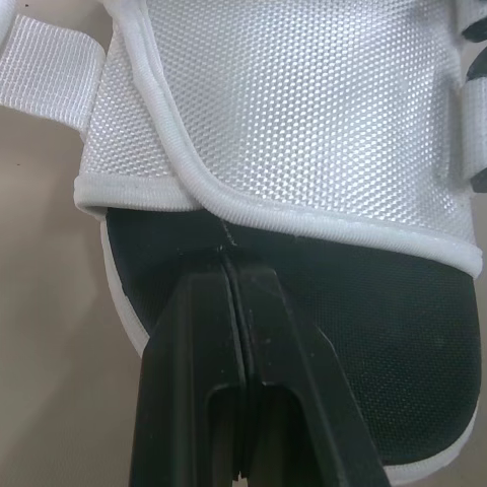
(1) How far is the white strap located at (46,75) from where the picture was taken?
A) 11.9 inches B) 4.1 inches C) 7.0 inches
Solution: B)
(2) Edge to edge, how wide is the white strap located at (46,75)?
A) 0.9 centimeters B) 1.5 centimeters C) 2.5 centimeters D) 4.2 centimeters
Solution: C)
